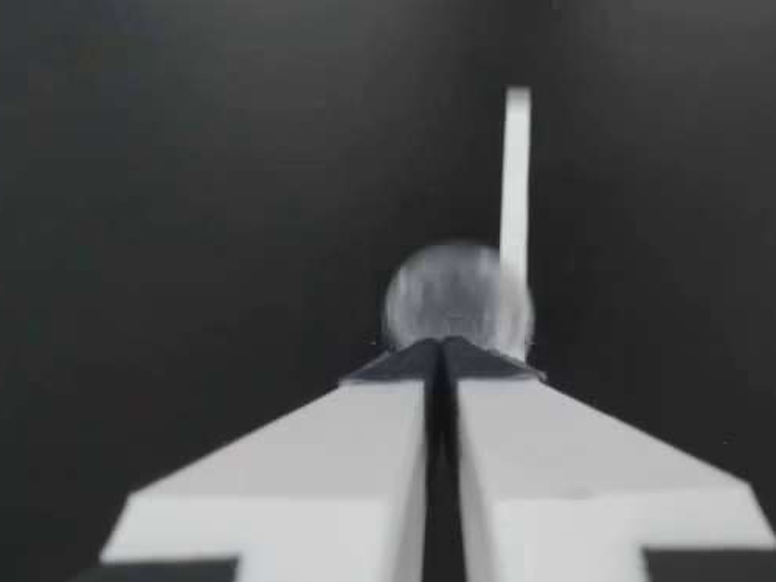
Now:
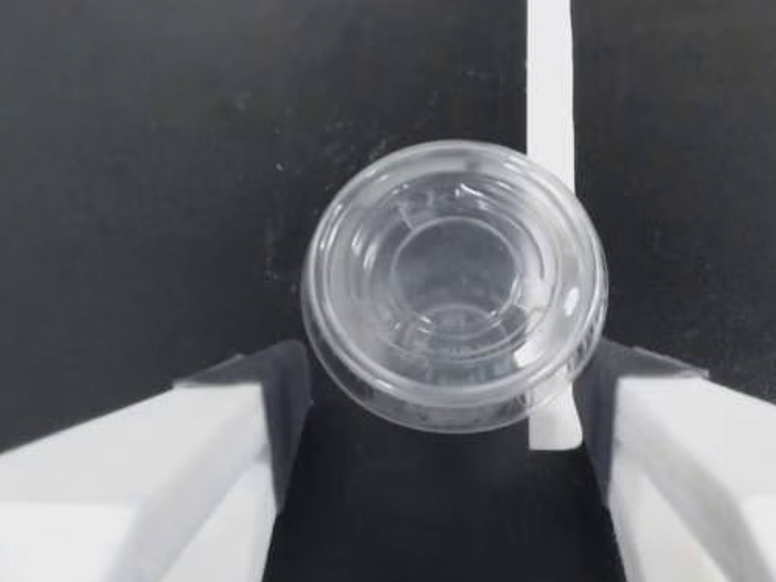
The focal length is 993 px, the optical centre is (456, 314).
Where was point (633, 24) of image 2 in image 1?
[561, 207]
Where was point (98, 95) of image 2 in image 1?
[269, 237]
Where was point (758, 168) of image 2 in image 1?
[624, 283]
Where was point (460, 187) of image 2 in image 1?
[463, 280]
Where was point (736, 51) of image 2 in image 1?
[616, 223]
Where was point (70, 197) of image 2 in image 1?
[254, 289]
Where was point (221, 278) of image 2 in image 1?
[335, 331]
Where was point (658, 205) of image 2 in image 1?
[570, 300]
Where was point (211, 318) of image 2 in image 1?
[330, 351]
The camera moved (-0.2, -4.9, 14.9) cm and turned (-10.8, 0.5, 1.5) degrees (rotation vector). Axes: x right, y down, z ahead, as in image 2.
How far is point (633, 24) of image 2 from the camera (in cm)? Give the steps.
Match in image 1: (561, 207)
Lens distortion: small
Without the rotation = (561, 207) rotated by (10.8, -0.5, -1.5) degrees = (551, 9)
Parallax in x = 551 - 633 = -82 px
Pixels from centre = 551 - 456 = 95 px
Depth = (focal length * move right - pixels from centre * move ahead) / parallax = (993 * (-0.2) - 95 * 14.9) / (-82) = (-198.6 - 1415.5) / (-82) = -1614.1 / (-82) = 19.7 cm
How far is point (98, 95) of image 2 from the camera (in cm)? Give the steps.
Match in image 1: (269, 237)
Lens distortion: small
Without the rotation = (269, 237) rotated by (10.8, -0.5, -1.5) degrees = (249, 49)
Parallax in x = 249 - 98 = 151 px
Pixels from centre = 249 - 456 = -207 px
Depth = (focal length * move right - pixels from centre * move ahead) / parallax = (993 * (-0.2) - (-207) * 14.9) / 151 = (-198.6 - (-3084.3)) / 151 = 2885.7 / 151 = 19.1 cm
